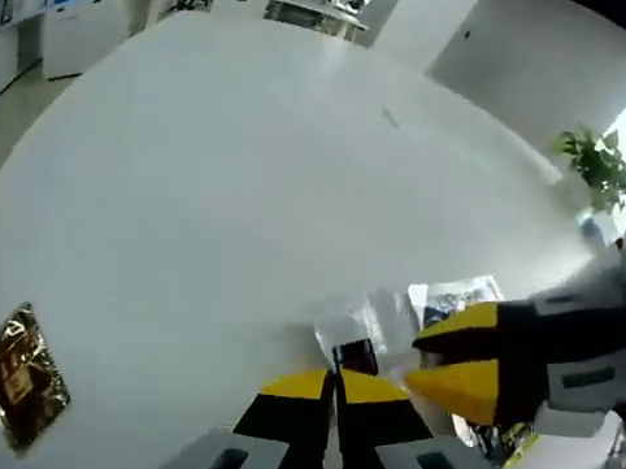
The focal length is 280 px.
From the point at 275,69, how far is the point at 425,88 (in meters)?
0.491

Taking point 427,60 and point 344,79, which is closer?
point 344,79

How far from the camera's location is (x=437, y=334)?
122mm

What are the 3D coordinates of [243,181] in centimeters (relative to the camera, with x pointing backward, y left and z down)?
(-18.9, 5.0, -3.8)

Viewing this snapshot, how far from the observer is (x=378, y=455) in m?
0.047

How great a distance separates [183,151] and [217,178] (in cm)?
4.2

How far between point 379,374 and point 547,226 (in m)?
0.511

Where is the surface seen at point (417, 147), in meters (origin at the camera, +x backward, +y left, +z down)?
(-0.331, -0.136, -0.116)

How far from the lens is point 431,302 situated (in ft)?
0.575

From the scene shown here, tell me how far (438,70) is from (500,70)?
89.4cm

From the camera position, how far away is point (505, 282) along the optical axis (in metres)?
0.226

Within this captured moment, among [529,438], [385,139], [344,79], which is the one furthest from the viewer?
[344,79]

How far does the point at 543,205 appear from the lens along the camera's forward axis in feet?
1.554

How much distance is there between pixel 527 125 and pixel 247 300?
2.733 meters

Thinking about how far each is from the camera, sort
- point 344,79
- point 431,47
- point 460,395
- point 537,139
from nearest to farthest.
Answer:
point 460,395, point 344,79, point 537,139, point 431,47

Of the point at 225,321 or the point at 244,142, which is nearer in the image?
the point at 225,321

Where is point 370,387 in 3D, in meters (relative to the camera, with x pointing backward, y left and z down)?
(-0.086, -0.020, 0.055)

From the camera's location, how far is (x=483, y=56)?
2.057 m

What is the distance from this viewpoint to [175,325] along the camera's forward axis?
4.60 inches

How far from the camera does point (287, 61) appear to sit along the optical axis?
15.18 inches

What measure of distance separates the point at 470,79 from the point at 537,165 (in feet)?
7.270

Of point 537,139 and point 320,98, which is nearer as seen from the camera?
point 320,98

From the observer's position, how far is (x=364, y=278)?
171mm
